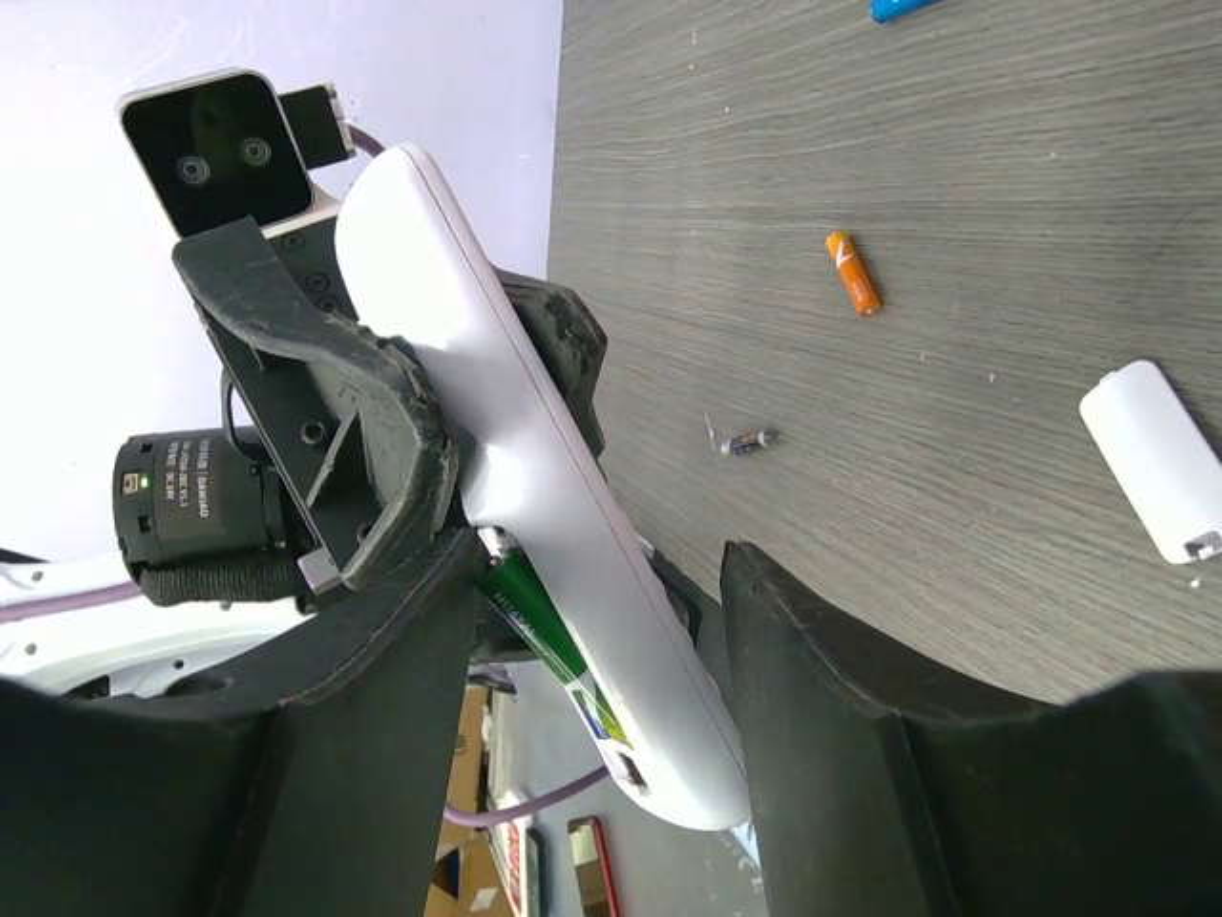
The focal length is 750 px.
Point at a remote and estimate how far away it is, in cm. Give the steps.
Pixel: (518, 419)
Edges: (363, 174), (716, 830)
Apparent span = √((716 - 363)² + (830 - 174)²) = 745 px
True span ≈ 13.5 cm
Distance = focal length · true span / apparent span = 750 · 13.5 / 745 = 13.6 cm
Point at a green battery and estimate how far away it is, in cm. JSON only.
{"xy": [545, 640], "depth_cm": 14.1}
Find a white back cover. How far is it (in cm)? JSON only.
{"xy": [1158, 486], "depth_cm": 22.1}
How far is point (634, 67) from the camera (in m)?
0.525
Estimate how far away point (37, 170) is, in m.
0.585
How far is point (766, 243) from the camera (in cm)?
39.7
